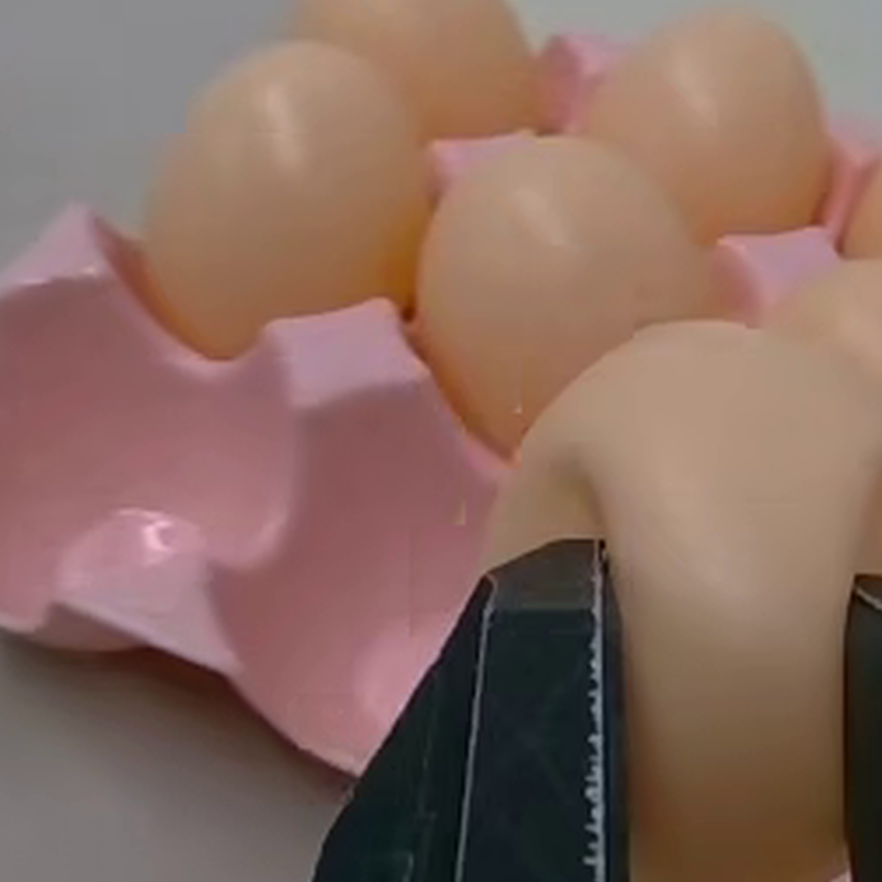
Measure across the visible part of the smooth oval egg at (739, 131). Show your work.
Actual size ≈ 3.8 cm
Edge pixels: (639, 45), (821, 203)
Size in the image = √((821 − 639)² + (203 − 45)²) = 241 px
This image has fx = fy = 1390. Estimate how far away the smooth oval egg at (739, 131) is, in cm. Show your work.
Distance from the camera = focal length × actual size ÷ size in the image = 1390 × 3.8 ÷ 241 = 21.9 cm
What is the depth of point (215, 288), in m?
0.183
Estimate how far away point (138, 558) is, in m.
0.175
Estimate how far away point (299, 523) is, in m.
0.171
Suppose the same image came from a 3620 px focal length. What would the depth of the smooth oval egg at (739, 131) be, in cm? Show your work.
Distance from the camera = focal length × actual size ÷ size in the image = 3620 × 3.8 ÷ 241 = 57.1 cm
